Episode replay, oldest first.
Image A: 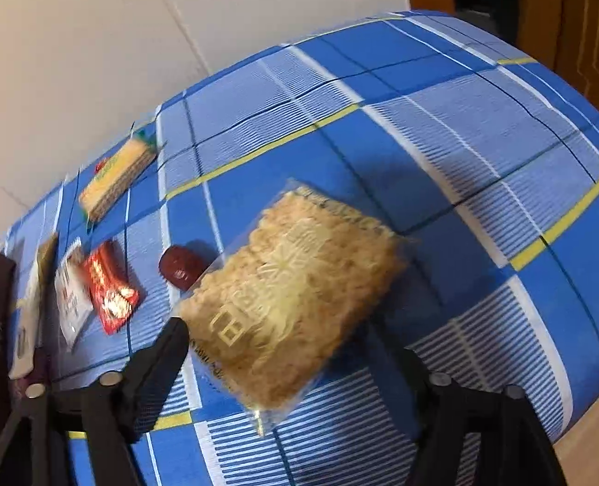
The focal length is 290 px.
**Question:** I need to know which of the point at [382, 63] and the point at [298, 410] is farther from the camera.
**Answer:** The point at [382, 63]

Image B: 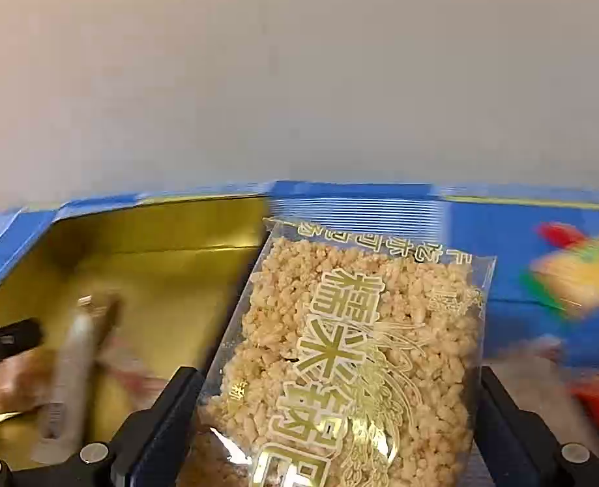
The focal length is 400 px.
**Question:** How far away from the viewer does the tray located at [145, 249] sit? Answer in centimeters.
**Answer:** About 37.5 centimetres

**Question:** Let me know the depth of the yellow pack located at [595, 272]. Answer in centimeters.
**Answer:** About 20.8 centimetres

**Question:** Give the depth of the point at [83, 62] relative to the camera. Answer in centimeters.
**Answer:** About 42.1 centimetres

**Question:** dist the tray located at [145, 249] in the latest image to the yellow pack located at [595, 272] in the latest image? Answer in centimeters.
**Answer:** About 38.0 centimetres

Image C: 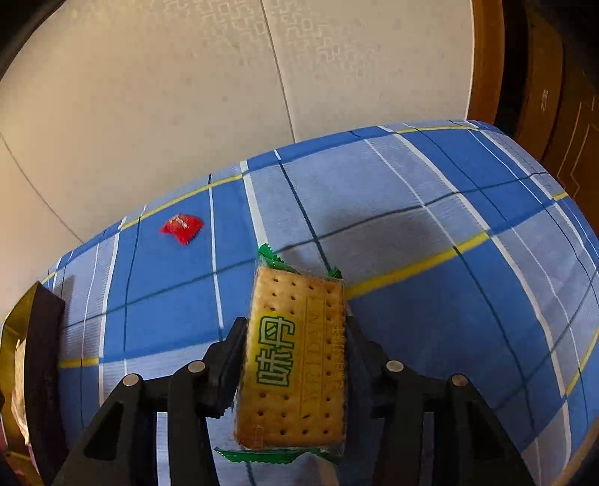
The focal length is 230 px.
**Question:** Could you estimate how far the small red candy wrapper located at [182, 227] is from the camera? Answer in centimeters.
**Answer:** About 18.8 centimetres

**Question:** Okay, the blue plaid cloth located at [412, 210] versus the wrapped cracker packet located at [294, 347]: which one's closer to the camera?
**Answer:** The wrapped cracker packet

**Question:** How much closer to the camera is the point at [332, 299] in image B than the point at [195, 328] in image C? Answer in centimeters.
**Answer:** 2.6 centimetres

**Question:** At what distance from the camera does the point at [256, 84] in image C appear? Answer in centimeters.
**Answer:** About 21.0 centimetres

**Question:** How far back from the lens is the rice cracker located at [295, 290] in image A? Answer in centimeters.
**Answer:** About 11.7 centimetres

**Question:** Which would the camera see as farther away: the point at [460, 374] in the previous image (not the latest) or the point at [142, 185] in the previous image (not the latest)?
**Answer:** The point at [142, 185] in the previous image (not the latest)

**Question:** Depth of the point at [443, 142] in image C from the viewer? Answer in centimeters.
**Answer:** About 20.2 centimetres

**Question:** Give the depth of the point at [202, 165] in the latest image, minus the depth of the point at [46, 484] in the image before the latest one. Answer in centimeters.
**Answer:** 21.2 centimetres

